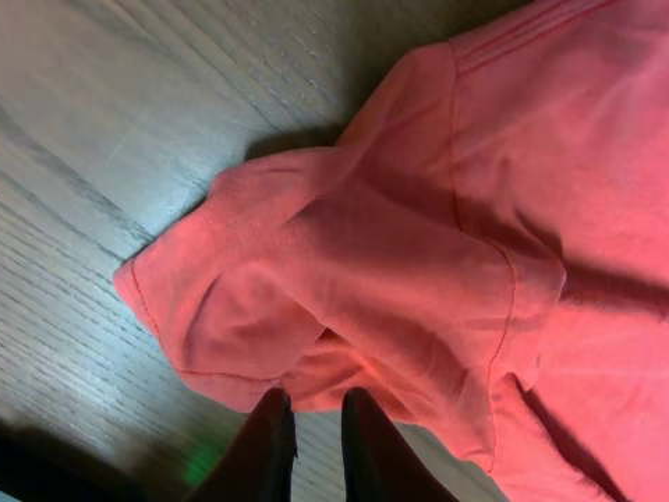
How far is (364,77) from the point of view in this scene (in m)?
0.178

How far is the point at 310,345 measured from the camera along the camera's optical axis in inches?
7.85

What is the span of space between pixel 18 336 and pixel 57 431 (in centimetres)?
5.5

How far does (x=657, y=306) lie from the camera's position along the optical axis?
0.212 m

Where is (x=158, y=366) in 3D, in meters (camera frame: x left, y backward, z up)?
(0.085, -0.215, -0.055)

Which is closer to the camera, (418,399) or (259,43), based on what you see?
(259,43)

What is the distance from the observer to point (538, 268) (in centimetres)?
19.3

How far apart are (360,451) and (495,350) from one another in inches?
6.02

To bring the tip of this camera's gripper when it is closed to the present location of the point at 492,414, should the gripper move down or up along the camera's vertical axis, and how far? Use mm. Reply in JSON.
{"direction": "down", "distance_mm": 46}

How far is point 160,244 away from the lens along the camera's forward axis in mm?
187

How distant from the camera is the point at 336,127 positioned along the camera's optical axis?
18.4cm

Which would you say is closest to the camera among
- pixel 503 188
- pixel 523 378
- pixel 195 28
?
pixel 195 28

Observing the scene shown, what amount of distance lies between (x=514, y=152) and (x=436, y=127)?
0.035 meters

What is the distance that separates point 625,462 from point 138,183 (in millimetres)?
279

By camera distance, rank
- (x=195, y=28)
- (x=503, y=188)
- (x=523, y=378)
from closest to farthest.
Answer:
(x=195, y=28)
(x=503, y=188)
(x=523, y=378)

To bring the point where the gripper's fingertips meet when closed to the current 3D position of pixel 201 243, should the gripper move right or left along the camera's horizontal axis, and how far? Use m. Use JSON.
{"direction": "left", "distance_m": 0.050}

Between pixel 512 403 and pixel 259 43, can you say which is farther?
pixel 512 403

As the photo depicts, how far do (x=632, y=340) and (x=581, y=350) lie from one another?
2.4 cm

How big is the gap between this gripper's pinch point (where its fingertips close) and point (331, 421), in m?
0.144

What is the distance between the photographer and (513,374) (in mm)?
217

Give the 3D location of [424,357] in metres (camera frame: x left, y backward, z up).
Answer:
(-0.039, -0.199, -0.046)

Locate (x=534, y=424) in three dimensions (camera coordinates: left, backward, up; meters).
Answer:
(-0.097, -0.223, -0.085)

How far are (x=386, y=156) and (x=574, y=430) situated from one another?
0.556 feet

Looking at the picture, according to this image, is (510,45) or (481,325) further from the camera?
(481,325)

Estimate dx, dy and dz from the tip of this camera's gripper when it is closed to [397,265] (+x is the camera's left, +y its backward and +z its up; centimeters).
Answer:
(-3.0, -8.9, 2.8)

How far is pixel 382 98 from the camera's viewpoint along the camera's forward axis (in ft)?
0.581

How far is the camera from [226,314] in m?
0.192
